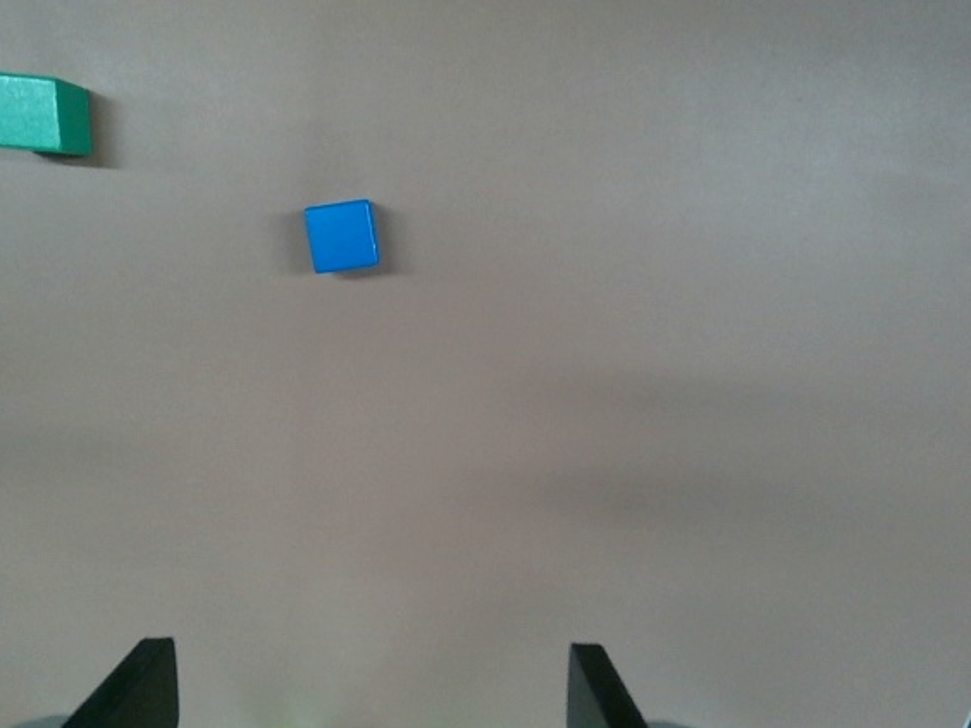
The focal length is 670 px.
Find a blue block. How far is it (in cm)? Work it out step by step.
Location: (341, 231)
Edges: (308, 241), (376, 231)
Span in pixels = √((376 - 308)² + (241 - 231)²) = 69 px
True span ≈ 5.3 cm
Distance from the camera = focal length × true span / span in pixels = 670 × 5.3 / 69 = 51.5 cm
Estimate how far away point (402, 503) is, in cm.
62.7
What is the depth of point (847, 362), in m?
0.60
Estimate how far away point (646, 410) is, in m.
0.61
